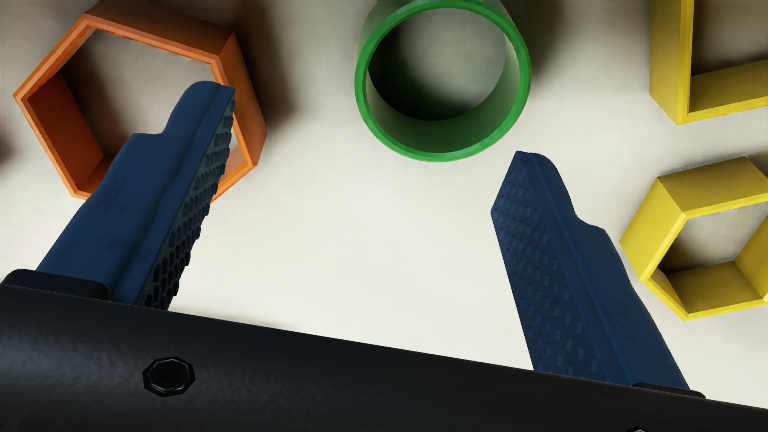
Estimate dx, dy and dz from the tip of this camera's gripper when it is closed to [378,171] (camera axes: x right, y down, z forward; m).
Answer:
(0.001, -0.001, 0.080)

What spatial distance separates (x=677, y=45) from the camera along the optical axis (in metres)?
0.18

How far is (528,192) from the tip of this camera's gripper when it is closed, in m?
0.04

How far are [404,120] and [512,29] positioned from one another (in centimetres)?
5.3

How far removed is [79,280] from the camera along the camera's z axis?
77 millimetres

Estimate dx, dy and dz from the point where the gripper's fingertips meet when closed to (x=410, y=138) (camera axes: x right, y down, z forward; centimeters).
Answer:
(1.2, -1.0, 5.2)

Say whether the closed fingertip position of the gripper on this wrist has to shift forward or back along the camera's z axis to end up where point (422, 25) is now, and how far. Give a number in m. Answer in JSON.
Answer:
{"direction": "forward", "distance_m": 0.048}

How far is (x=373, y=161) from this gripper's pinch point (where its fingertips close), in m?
0.08

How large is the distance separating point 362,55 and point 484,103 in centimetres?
5.4

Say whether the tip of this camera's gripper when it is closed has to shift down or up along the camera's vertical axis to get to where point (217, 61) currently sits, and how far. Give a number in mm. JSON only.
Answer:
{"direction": "up", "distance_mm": 30}

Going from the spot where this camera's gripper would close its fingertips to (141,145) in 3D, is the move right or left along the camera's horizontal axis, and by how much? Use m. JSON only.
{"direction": "left", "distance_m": 0.041}

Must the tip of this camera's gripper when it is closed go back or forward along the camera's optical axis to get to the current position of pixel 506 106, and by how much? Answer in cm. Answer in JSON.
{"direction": "forward", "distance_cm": 4.3}

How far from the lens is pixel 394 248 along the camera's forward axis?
254 mm

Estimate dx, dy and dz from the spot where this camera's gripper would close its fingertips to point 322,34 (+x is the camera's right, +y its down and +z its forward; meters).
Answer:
(-0.017, -0.045, 0.049)

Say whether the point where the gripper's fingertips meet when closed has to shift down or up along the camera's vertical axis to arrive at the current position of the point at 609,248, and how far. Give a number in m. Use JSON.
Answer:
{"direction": "down", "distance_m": 0.022}

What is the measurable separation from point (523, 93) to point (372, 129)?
48 mm

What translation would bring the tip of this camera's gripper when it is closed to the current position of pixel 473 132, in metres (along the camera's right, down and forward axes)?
(0.033, -0.012, 0.052)

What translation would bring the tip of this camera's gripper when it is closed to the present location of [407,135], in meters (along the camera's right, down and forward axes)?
(0.011, -0.012, 0.053)

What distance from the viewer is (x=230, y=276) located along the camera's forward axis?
10.29 inches

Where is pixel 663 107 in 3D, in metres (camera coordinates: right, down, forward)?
(0.094, -0.036, 0.203)
